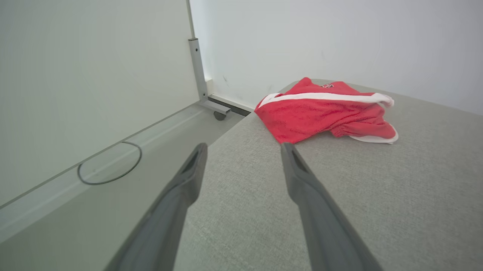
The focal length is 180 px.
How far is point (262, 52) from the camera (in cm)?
71.2
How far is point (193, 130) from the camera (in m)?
0.974
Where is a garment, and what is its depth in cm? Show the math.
Position in the image: (324, 111)
Opposite edges: (254, 110), (385, 110)
Size in pixels = 385 - 254 = 131 px
True size ≈ 18.9 cm
Distance = focal length · true size / size in pixels = 180 · 18.9 / 131 = 26.0 cm
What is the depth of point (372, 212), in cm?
18.8
